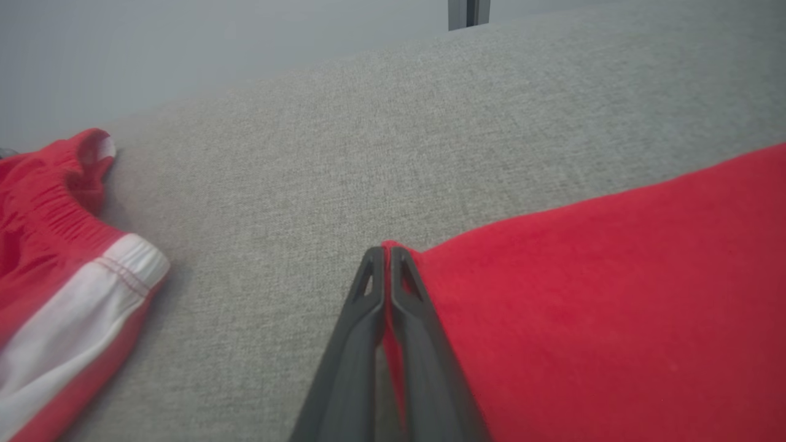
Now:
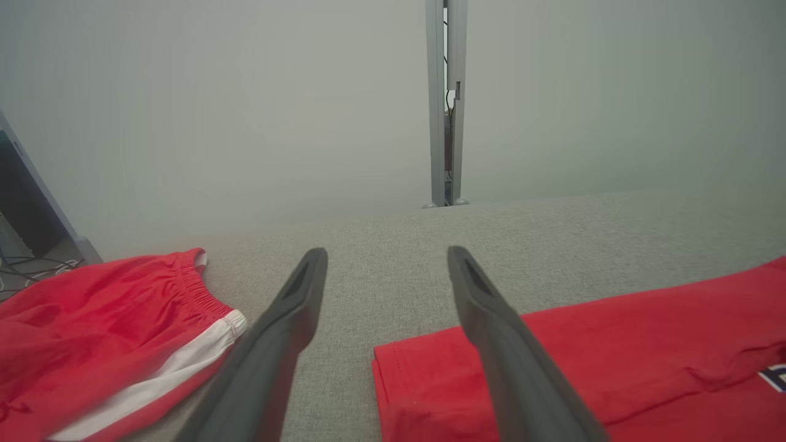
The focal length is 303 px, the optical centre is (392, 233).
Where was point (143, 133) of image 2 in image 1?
out of view
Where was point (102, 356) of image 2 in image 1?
out of view
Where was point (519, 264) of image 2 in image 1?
[683, 89]
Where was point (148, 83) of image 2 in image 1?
out of view
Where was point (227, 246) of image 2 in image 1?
[150, 123]
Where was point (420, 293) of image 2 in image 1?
[508, 160]
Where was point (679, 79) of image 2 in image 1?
out of view
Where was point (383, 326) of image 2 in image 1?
[449, 233]
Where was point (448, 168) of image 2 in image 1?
out of view
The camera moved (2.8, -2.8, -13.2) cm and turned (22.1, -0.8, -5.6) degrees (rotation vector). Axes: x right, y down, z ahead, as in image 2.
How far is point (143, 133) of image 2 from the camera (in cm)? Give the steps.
Same point in image 1: out of view, so can't triangulate
Estimated depth ≈ 63.2 cm
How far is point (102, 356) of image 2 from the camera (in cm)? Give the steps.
Same point in image 1: out of view, so can't triangulate
Estimated depth ≈ 21.5 cm
